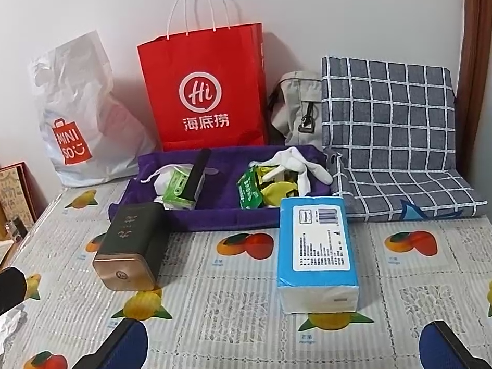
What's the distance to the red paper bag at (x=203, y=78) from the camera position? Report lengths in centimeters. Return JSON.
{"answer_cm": 54.4}
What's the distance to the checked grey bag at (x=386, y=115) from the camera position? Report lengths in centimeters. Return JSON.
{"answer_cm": 53.8}
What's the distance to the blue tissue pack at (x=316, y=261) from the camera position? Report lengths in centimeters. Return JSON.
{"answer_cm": 35.8}
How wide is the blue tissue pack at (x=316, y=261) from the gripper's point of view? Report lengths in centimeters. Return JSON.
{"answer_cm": 8.7}
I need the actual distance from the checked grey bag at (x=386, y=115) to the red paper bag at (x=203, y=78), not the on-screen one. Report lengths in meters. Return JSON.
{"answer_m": 0.346}
